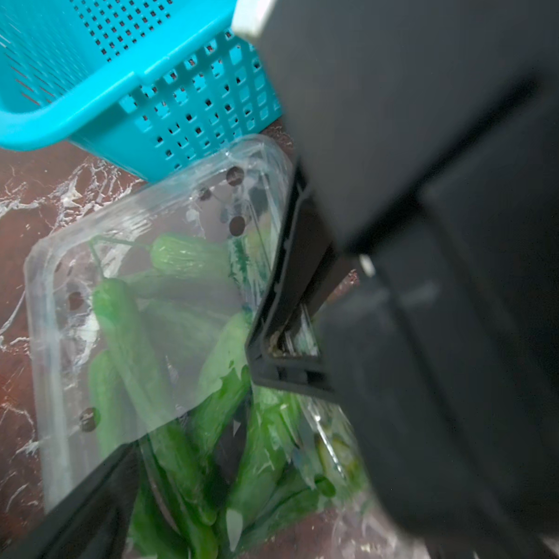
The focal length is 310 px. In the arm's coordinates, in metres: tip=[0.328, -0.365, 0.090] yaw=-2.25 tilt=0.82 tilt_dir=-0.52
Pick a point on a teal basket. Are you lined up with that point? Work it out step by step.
Teal basket: at (133, 78)
Where the gripper would land if it went straight down: (290, 439)
Error right in the image ~ -0.045 m
Error up in the image ~ 0.116 m
Image right, in the arm's axes = (cos(yaw), sin(yaw)) = (cos(-2.25), sin(-2.25)) = (-0.628, -0.778)
Image up, in the arm's axes = (-sin(yaw), cos(yaw)) = (0.778, -0.628)
Move = error right * image right + error up * image up = -0.045 * (-0.628, -0.778) + 0.116 * (0.778, -0.628) = (0.119, -0.038) m
New position = tip + move = (0.328, -0.365) + (0.119, -0.038) = (0.447, -0.403) m
Length of the move = sqrt(0.119**2 + (-0.038)**2) = 0.125 m
Lined up (within 0.02 m)? 0.125 >= 0.02, so no
